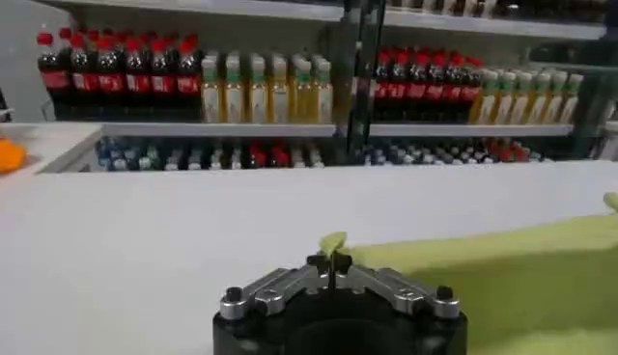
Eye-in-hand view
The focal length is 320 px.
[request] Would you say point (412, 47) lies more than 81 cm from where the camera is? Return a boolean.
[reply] true
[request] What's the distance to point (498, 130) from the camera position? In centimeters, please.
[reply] 119.8 cm
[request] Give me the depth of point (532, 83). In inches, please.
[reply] 46.9 in
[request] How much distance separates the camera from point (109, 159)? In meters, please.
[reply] 1.057 m
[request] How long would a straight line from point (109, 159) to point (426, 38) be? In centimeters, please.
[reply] 129.6 cm
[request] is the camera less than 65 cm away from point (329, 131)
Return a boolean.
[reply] false
